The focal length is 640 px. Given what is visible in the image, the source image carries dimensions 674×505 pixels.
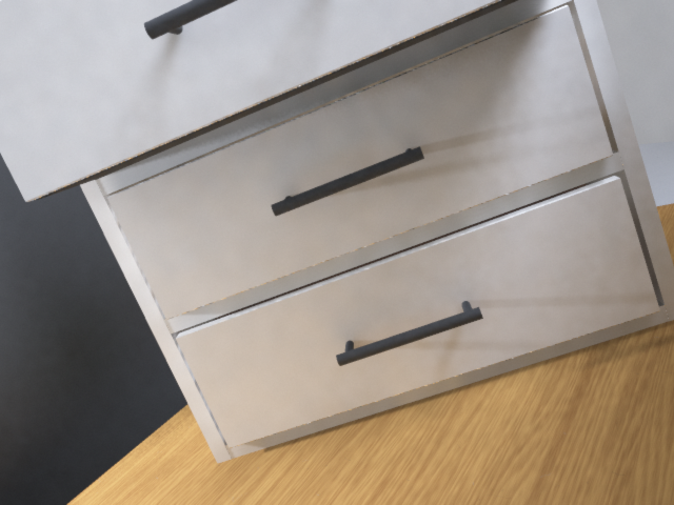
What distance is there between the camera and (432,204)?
57.2 centimetres

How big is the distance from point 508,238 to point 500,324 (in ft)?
0.272

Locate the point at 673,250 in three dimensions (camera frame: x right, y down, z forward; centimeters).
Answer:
(38.4, -0.2, 73.8)

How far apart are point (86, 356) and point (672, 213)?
88.2 cm

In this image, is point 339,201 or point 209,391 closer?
point 339,201

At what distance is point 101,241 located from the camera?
1059 millimetres

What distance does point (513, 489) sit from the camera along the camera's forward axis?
1.517ft

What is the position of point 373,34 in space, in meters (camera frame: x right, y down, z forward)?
(0.024, -0.144, 0.420)

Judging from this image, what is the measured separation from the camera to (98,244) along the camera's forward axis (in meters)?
1.053

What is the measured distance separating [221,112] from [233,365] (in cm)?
28.3

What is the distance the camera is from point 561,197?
0.566 m

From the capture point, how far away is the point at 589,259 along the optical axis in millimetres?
576

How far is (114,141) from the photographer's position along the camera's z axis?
45.0 centimetres

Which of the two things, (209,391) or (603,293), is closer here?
(603,293)

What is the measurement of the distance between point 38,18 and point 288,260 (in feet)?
0.932

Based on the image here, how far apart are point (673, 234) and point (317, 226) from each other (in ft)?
1.537

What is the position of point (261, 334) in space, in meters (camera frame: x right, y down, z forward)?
(-0.074, 0.079, 0.616)

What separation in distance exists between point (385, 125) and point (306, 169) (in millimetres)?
80

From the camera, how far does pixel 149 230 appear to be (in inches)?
23.48

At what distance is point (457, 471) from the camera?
50.6 cm
